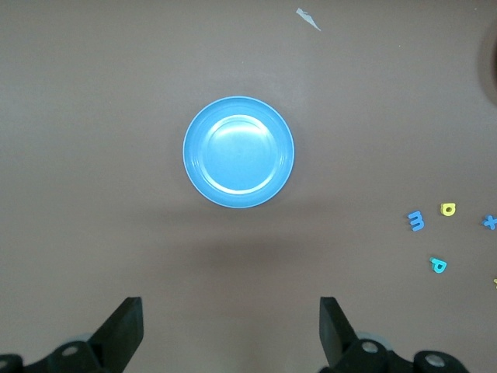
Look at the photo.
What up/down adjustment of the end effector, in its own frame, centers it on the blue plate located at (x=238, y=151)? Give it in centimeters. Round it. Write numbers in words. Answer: ten centimetres up
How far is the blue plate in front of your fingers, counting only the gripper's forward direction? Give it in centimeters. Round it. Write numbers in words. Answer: forty centimetres
